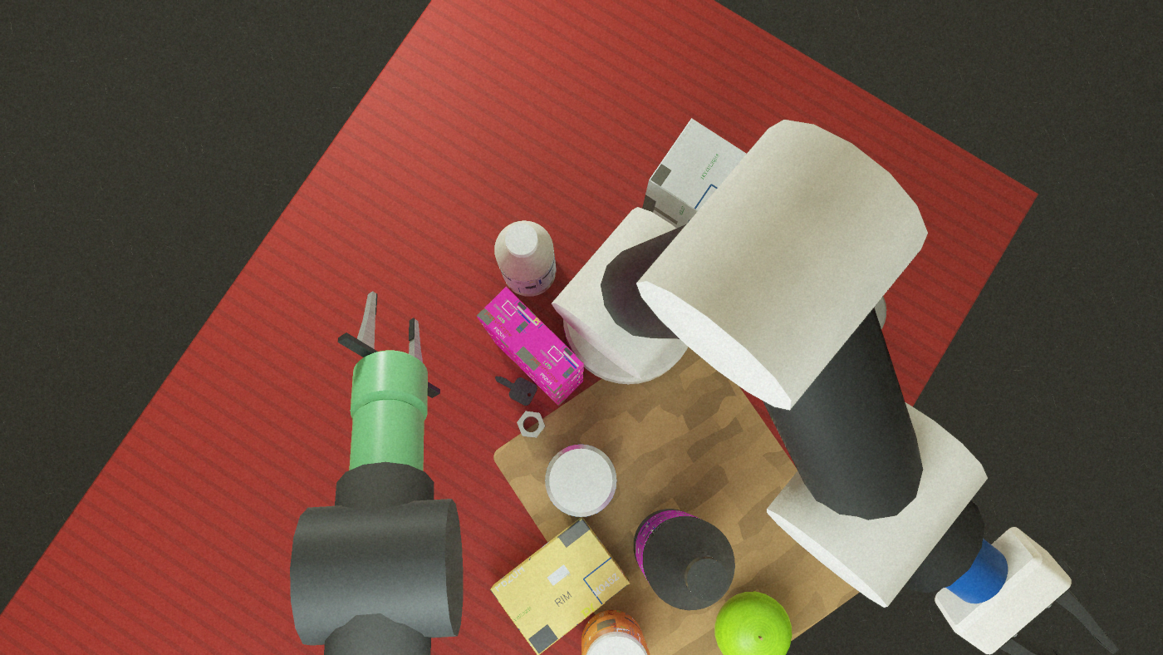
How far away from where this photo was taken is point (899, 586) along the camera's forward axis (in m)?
0.660

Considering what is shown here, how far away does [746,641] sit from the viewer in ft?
3.041

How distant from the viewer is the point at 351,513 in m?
0.698

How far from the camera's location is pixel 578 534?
962 mm

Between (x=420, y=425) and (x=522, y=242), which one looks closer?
(x=420, y=425)

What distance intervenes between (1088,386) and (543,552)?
1342 millimetres

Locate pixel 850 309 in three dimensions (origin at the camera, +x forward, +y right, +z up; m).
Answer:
(0.488, 0.135, 0.009)

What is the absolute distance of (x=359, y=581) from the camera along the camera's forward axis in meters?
0.666

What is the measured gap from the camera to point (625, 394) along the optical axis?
40.44 inches

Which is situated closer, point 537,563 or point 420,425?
point 420,425

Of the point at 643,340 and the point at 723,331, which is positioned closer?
the point at 723,331

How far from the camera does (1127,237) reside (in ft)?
6.201

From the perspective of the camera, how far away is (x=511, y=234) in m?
0.904

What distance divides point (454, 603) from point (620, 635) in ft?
0.710

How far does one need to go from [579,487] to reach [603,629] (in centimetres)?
12.9

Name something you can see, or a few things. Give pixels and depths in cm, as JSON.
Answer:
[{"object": "box", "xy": [532, 346], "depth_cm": 84.4}, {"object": "bottle", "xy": [684, 558], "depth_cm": 75.9}]

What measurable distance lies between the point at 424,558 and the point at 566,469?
0.810ft

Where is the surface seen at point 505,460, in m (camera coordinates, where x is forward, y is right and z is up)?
(1.018, -0.079, -0.138)
